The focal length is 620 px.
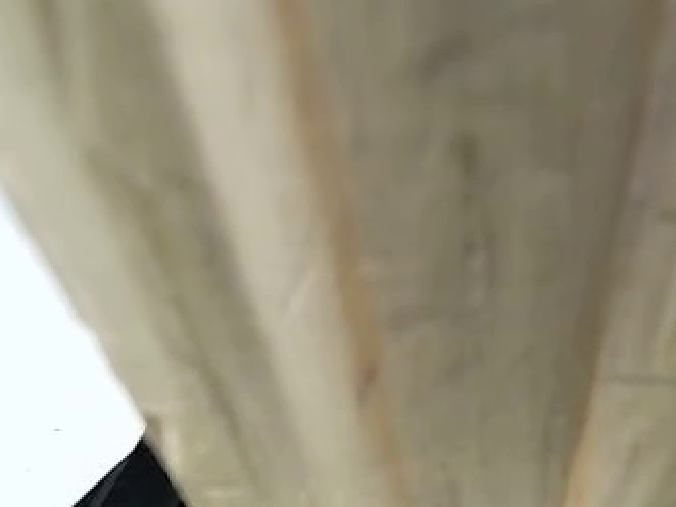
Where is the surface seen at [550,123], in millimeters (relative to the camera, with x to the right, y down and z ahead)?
(12, -7, 33)

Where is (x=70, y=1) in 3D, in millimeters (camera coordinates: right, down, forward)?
(-13, -13, 36)

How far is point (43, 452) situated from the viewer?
272 mm

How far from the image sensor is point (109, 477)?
66 mm

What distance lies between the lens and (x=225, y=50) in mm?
35

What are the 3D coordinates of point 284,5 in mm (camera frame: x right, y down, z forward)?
(-2, -12, 34)

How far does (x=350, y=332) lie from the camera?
42 mm

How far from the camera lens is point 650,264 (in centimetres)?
3.6

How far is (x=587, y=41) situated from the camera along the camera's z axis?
0.032 m

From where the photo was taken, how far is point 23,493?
25.3 cm

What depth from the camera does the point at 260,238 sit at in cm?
4.0

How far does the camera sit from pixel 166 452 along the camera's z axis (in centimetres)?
5.6
